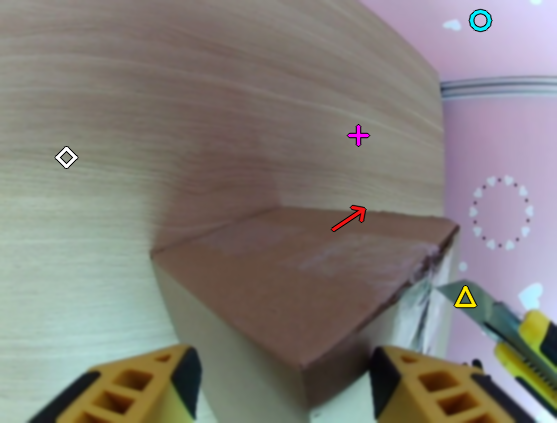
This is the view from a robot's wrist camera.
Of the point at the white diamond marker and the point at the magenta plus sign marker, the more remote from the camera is the point at the magenta plus sign marker.
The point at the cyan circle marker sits 29.5 cm from the camera.
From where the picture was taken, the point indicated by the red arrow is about 35.6 cm away.
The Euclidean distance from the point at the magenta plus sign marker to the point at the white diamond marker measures 31.0 cm.
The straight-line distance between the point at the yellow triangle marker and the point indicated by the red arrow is 26.7 cm.
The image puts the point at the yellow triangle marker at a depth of 9.4 cm.
